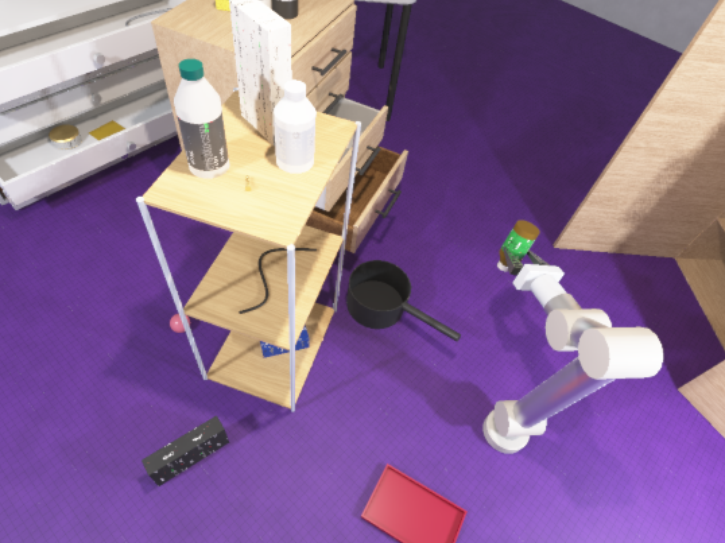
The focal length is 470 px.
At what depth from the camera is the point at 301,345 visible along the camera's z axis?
1.208 metres

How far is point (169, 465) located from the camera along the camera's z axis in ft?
3.104

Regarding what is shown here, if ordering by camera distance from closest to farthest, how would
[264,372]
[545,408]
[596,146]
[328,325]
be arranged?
[545,408] → [264,372] → [328,325] → [596,146]

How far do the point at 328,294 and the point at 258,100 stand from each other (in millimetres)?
696

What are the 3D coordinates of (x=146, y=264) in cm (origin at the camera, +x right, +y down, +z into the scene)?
(-62.4, -1.9, 133.8)

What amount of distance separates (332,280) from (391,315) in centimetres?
22.7

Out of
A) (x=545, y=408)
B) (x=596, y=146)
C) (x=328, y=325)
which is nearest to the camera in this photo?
(x=545, y=408)

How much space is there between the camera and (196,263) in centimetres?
136.1

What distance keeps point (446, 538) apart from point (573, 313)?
1.789ft

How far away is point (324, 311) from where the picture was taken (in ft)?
4.278

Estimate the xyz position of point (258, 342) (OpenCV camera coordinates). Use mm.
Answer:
(-275, 188, 1222)

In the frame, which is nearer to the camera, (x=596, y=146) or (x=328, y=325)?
(x=328, y=325)

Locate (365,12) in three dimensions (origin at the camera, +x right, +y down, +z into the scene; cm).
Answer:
(1.3, -129.4, 241.3)

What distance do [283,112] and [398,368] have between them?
2.515 feet

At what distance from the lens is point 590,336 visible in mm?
759

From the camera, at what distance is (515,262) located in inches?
40.87

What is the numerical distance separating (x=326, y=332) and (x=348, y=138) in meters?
0.611

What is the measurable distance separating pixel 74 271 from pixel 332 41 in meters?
0.929

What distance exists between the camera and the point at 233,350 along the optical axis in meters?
1.200

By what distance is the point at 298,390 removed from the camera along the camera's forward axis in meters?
1.157

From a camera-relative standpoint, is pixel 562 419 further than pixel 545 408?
Yes

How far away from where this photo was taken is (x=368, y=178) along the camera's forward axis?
1.481 meters
